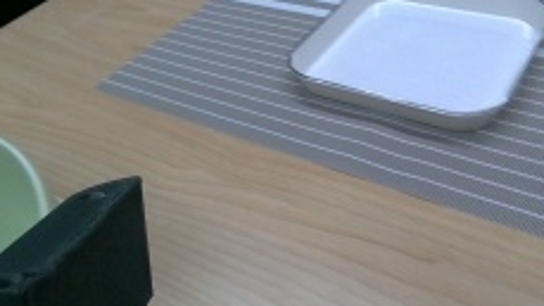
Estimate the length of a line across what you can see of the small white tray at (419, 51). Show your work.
Real span ≈ 14.6 cm
Edges: (327, 21), (522, 70)
Span in pixels = √((522 - 327)² + (70 - 21)²) = 201 px
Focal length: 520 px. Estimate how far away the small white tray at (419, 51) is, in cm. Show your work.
Depth = focal length · real span / span in pixels = 520 · 14.6 / 201 = 37.8 cm
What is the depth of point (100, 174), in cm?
32.8
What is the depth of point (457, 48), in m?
0.368
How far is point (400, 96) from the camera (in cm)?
34.0
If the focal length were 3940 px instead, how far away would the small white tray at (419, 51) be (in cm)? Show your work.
Depth = focal length · real span / span in pixels = 3940 · 14.6 / 201 = 286.2 cm
